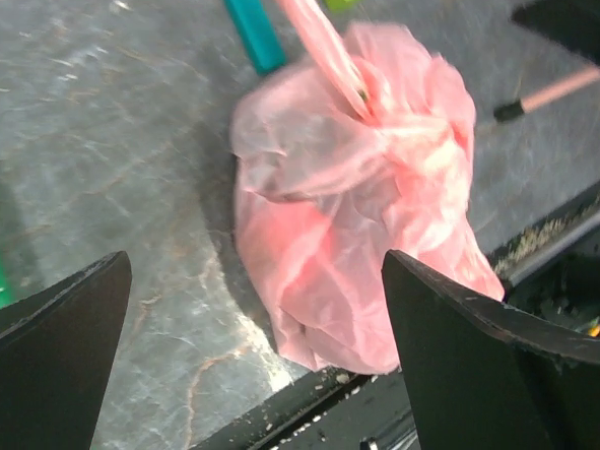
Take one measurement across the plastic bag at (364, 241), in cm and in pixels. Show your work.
Actual size ≈ 21.6 cm
Endpoints: (335, 48), (385, 371)
Size in the image = √((385 − 335)² + (371 − 48)²) = 327 px
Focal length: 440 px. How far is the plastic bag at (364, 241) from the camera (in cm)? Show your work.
Depth = focal length × actual size / size in the image = 440 × 21.6 / 327 = 29.1 cm
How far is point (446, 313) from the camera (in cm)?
9.8
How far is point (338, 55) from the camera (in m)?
0.262
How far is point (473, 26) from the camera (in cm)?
47.5
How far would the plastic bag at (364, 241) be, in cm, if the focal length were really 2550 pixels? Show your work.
Depth = focal length × actual size / size in the image = 2550 × 21.6 / 327 = 168.4 cm
